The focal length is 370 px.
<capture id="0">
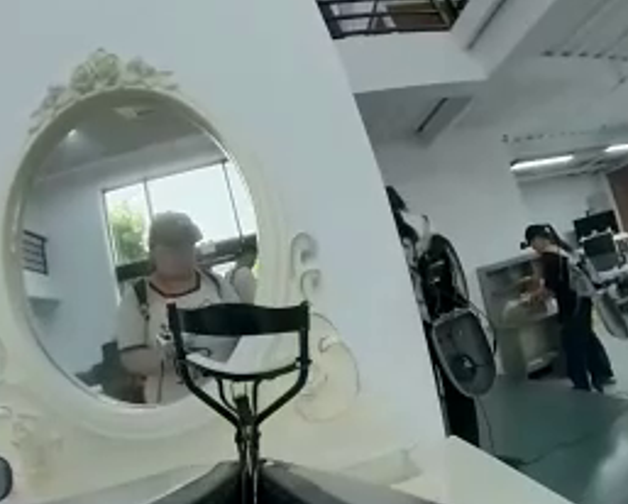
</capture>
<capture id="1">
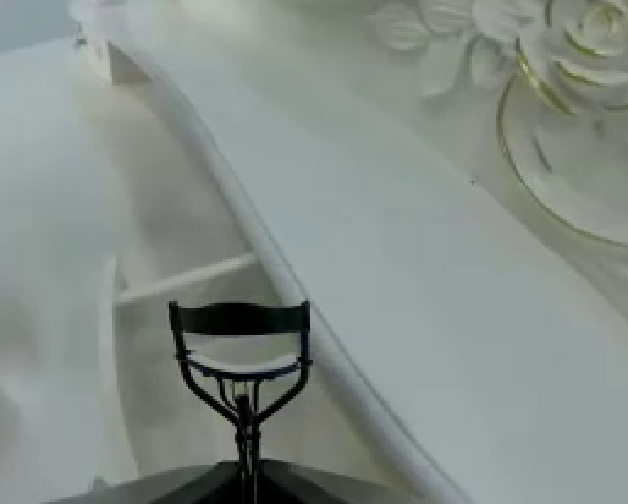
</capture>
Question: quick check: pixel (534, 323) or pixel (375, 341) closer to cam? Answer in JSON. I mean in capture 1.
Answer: {"answer": "pixel (375, 341)"}

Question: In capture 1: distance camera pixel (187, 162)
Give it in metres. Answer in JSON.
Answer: {"answer_m": 0.31}

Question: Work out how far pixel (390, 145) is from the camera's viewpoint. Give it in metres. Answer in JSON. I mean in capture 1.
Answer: {"answer_m": 0.23}

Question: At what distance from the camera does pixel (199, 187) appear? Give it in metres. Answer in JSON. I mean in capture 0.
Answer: {"answer_m": 0.64}

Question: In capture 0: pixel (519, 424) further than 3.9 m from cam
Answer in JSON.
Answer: {"answer": false}

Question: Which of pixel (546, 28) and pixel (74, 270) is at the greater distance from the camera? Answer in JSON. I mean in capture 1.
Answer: {"answer": "pixel (74, 270)"}

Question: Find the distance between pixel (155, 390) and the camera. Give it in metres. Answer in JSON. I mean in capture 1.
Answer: {"answer_m": 0.16}

